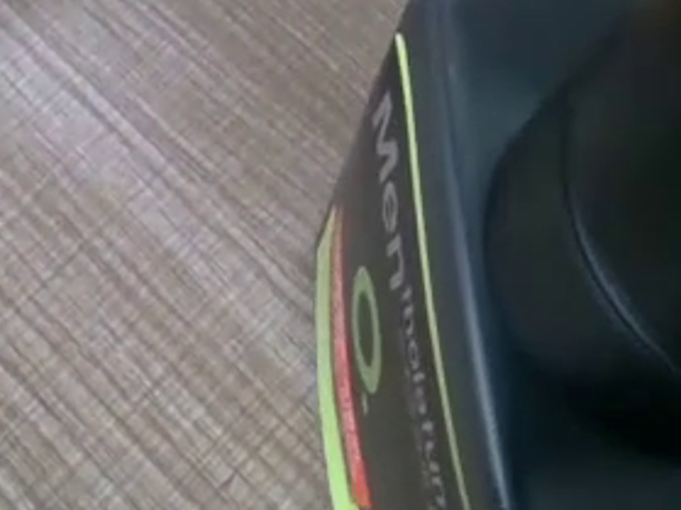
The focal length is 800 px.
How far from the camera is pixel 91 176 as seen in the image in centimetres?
16.5

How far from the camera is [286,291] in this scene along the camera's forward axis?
16.6 centimetres

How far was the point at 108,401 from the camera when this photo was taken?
0.155 metres

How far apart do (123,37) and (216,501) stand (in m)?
0.102

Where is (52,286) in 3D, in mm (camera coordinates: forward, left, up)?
(158, 59, -7)

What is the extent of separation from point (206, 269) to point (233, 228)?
0.011 meters

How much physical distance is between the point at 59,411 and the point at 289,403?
4.5 cm

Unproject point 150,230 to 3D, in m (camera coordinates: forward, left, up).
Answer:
(0.164, 0.040, 0.005)

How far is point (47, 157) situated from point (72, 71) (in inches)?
0.83

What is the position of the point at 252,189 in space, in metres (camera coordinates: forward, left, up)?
(0.170, 0.019, 0.014)

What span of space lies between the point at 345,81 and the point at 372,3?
0.071 ft

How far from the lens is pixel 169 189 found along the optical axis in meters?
0.167

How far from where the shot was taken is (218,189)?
16.9cm

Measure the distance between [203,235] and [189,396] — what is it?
0.109 feet

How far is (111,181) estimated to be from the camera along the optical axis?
0.165 meters

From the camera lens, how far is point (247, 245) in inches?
6.58

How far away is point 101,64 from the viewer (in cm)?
17.1

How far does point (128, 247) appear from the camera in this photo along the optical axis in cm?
16.3
